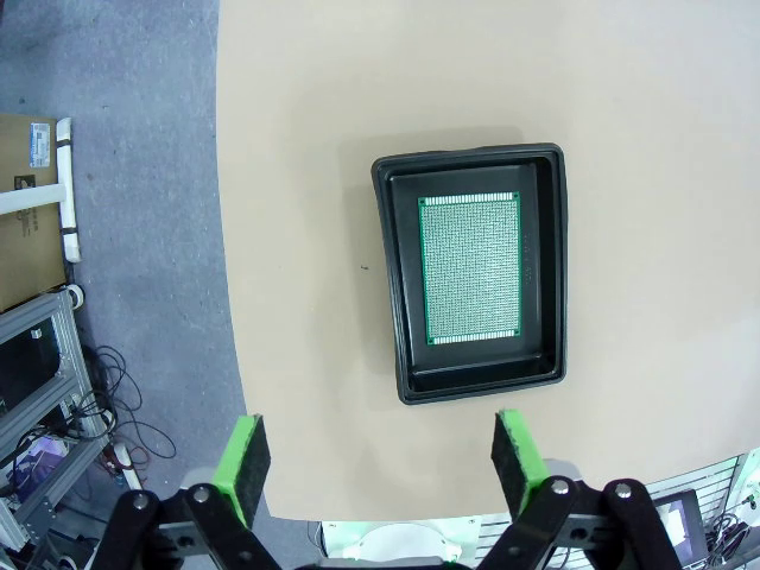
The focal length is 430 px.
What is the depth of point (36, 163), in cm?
98.2
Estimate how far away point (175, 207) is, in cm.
116.3
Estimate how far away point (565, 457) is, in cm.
38.6
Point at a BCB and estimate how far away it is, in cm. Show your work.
Location: (470, 271)
Edges: (468, 195), (477, 340)
Size in the image = √((477 − 468)² + (340 − 195)²) = 145 px
Actual size ≈ 11.8 cm
Depth = focal length × actual size / size in the image = 430 × 11.8 / 145 = 35.0 cm
